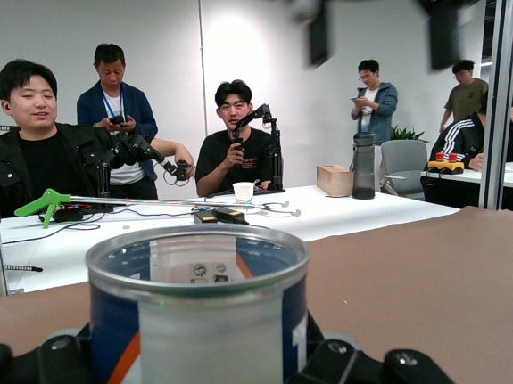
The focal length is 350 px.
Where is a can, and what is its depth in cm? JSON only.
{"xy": [198, 306], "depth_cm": 9.2}
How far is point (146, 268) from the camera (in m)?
0.143
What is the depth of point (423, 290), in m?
0.540
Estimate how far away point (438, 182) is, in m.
1.783
